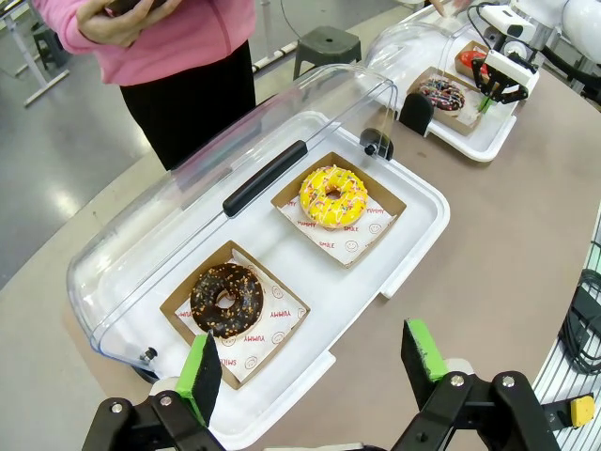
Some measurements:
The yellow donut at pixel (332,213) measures 8.9 centimeters across.
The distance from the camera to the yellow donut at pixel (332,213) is 45.0 centimeters.
